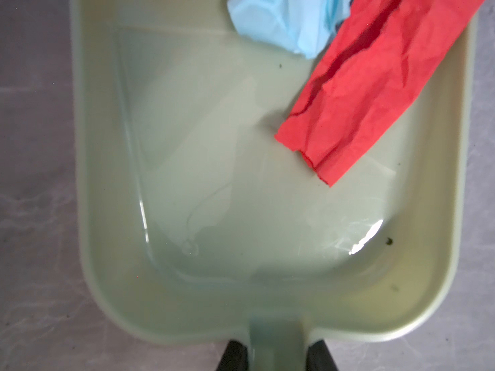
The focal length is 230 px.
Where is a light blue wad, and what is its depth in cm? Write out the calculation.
Position in the image: (283, 24)
Edges: (236, 29), (336, 29)
Span in the image = 336 - 236 = 100 px
Actual span ≈ 3.5 cm
Distance from the camera = focal length · actual span / span in the image = 230 · 3.5 / 100 = 8.1 cm
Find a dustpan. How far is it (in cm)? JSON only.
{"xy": [223, 157], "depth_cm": 8.9}
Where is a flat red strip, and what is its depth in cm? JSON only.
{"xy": [363, 98], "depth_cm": 8.2}
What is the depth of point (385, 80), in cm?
8.1
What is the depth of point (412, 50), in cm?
7.8
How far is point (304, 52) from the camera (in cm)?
8.0
